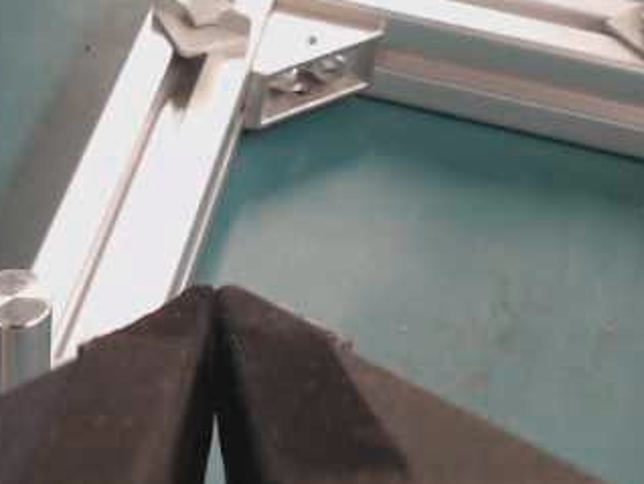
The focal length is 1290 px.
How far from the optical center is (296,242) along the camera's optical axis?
0.329 meters

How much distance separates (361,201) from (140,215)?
0.237 ft

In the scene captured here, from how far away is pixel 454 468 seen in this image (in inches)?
2.98

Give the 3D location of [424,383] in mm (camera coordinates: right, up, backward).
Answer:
(24, -33, -304)

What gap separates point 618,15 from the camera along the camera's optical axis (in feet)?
1.197

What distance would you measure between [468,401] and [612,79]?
22.2 cm

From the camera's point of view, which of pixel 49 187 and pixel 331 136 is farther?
pixel 331 136

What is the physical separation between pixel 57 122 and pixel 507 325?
0.130m

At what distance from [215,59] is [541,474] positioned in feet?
0.862

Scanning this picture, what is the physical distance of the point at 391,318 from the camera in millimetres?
316

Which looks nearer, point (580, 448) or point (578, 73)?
point (580, 448)

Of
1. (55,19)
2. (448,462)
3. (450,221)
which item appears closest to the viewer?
(448,462)

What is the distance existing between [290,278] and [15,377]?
0.418 ft

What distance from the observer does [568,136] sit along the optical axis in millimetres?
371

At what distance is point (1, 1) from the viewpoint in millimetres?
379

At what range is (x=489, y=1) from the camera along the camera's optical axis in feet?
1.209

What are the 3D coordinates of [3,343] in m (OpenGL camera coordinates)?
(-0.048, -0.015, -0.192)

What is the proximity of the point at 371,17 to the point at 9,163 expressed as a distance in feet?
0.349

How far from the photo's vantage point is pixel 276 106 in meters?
0.354

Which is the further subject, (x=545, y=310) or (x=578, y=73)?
(x=578, y=73)

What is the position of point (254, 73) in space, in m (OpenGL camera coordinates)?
(-0.018, 0.044, -0.337)

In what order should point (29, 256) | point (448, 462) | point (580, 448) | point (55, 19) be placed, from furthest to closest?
1. point (55, 19)
2. point (29, 256)
3. point (580, 448)
4. point (448, 462)

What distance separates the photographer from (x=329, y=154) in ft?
1.162
